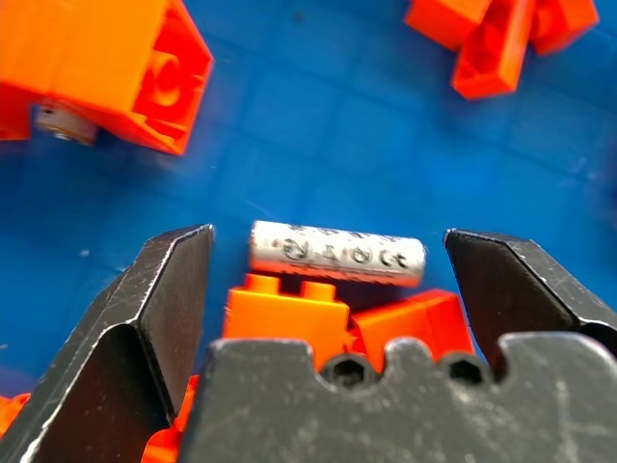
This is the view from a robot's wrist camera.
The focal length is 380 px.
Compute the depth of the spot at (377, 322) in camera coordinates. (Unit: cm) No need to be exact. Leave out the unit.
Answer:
10
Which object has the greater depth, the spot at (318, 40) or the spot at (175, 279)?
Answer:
spot at (318, 40)
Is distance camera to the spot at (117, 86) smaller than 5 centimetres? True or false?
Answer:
False.
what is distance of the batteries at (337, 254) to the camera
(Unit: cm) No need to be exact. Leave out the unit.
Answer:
11
